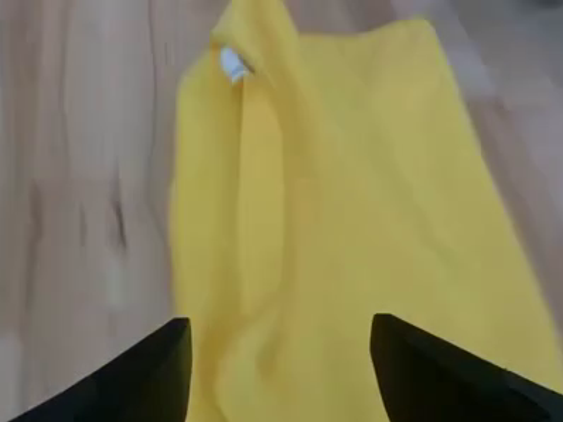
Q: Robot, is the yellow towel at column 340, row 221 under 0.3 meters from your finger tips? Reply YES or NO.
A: YES
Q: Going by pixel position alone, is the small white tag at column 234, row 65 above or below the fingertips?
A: above
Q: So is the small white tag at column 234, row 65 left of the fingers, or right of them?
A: left
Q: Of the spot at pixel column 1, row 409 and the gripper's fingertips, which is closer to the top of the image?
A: the gripper's fingertips
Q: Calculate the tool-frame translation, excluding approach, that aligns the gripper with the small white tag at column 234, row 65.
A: left 0.012 meters / up 0.071 meters
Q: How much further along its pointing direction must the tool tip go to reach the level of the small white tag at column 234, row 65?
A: 0.226 meters
